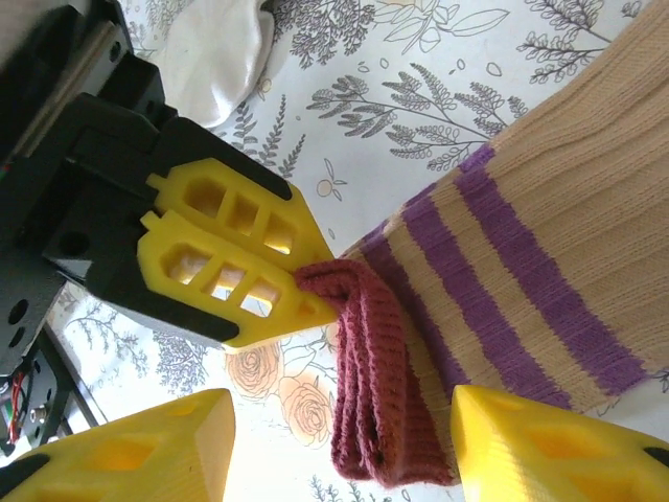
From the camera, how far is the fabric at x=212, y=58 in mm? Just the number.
232

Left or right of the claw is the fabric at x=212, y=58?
left

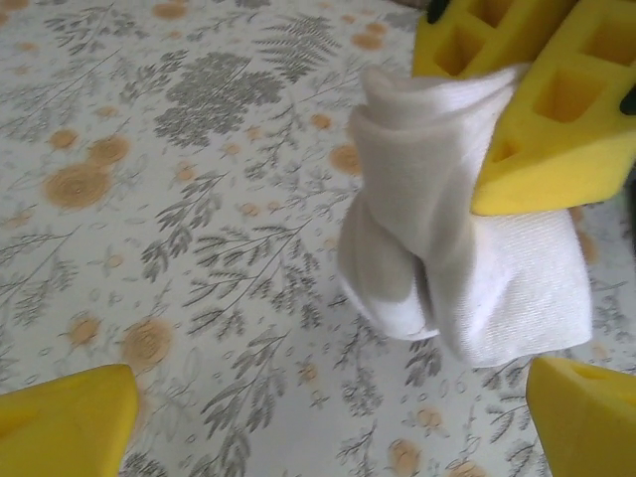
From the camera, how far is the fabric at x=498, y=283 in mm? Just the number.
107

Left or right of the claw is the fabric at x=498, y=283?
right

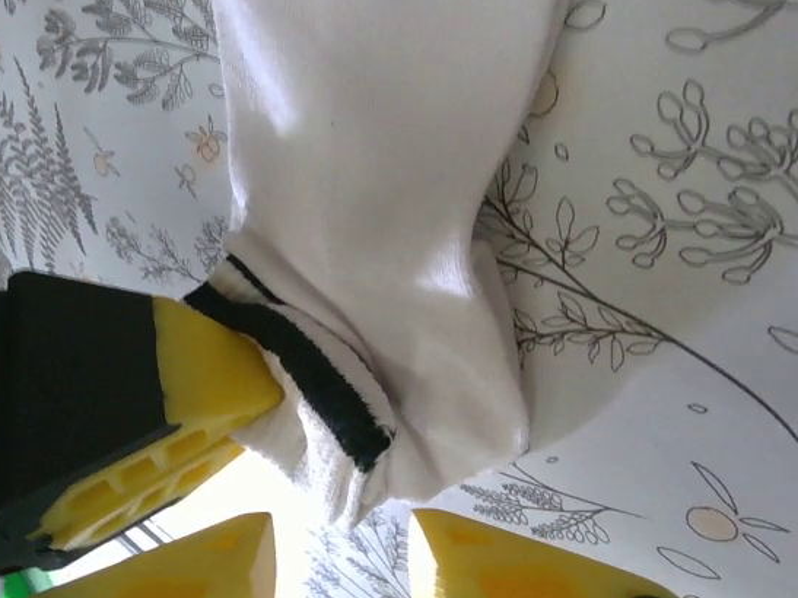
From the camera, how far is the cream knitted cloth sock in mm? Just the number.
112

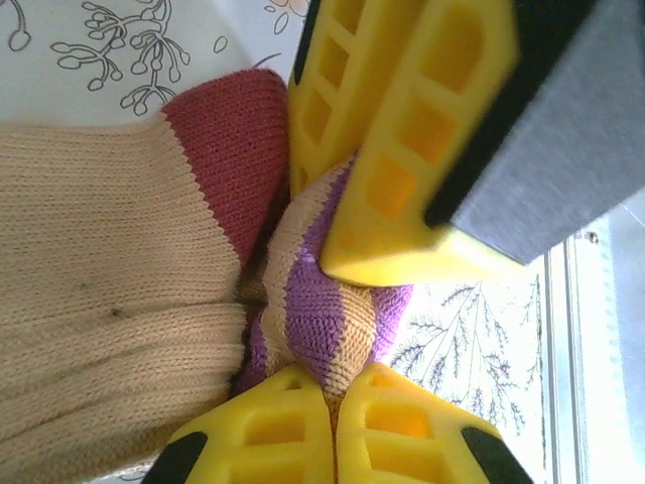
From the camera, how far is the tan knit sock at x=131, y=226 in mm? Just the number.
85

